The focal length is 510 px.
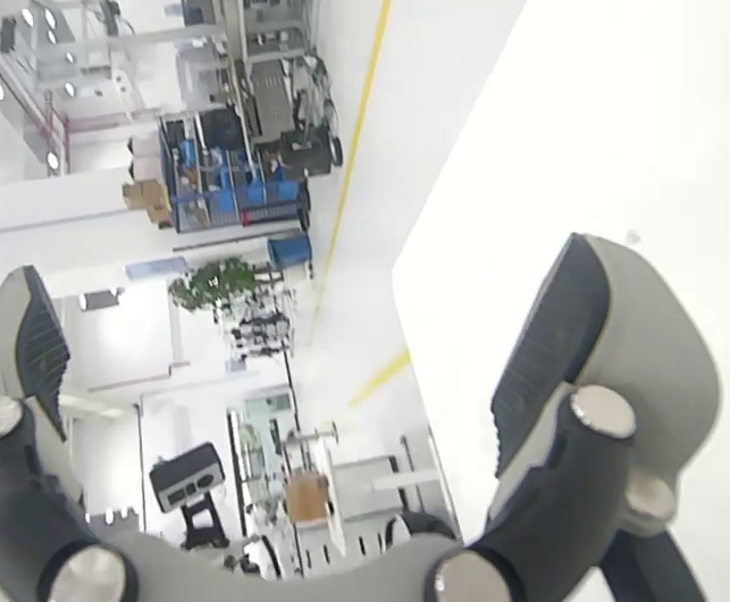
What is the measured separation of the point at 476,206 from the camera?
0.517 m

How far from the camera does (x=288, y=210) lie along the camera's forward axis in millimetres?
5774

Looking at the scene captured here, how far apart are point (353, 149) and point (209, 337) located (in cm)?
420.9

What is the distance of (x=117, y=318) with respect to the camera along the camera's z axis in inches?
262.89

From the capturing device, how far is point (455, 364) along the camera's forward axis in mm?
649

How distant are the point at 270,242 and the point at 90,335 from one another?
9.836 ft

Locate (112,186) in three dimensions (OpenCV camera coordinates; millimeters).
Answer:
(-2906, -1318, 5287)

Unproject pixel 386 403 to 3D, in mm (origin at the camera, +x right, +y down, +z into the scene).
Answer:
(117, 748, 4102)

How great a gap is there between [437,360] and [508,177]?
325 millimetres

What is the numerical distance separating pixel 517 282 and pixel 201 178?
17.032 ft

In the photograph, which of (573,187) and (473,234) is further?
(473,234)

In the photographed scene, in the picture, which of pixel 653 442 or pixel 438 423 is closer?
pixel 653 442

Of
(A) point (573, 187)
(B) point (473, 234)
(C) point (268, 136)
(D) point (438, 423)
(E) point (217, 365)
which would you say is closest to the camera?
(A) point (573, 187)

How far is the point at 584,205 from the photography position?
36.2 centimetres

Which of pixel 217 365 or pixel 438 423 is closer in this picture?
pixel 438 423

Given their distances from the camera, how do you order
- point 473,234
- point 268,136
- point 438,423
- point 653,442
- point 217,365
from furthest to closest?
1. point 217,365
2. point 268,136
3. point 438,423
4. point 473,234
5. point 653,442

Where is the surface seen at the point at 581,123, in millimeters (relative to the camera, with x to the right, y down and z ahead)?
(138, -119, 343)

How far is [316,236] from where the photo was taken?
228.56 inches

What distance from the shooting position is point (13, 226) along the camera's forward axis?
5026mm

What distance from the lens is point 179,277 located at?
6151 mm

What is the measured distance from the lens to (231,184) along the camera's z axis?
17.207 ft

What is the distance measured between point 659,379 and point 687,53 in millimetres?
249

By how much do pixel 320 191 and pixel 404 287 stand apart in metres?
4.538
